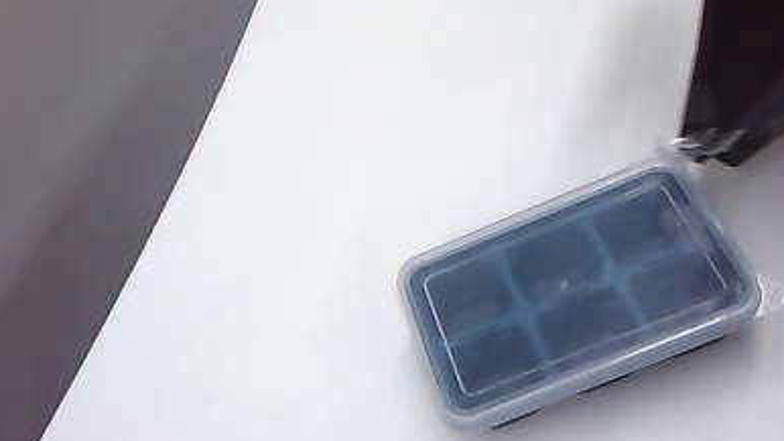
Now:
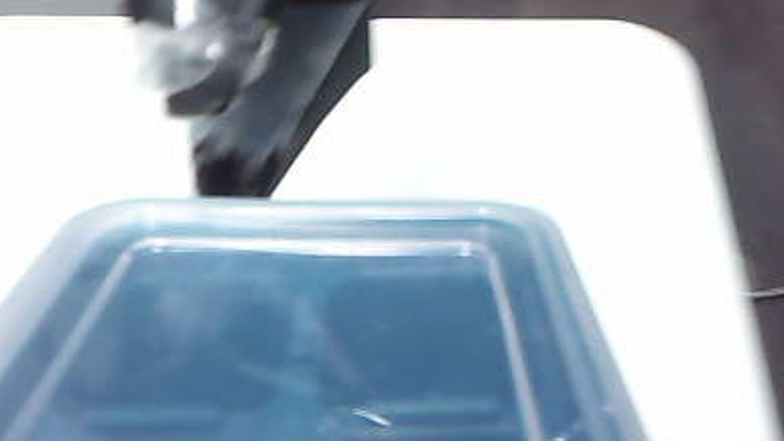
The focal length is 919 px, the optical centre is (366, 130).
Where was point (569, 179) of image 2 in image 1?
out of view
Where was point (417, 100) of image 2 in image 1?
out of view
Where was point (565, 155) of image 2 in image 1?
out of view
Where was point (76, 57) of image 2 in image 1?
out of view
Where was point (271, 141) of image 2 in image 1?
moved
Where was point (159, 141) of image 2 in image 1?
out of view
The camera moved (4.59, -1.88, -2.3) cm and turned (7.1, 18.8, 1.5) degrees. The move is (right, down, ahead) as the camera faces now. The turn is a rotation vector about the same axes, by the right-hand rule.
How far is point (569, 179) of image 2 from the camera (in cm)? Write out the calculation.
Same point in image 1: out of view, so can't triangulate
Depth ≈ 48.1 cm
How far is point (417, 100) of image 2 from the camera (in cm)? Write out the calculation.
Same point in image 1: out of view, so can't triangulate
Depth ≈ 52.9 cm
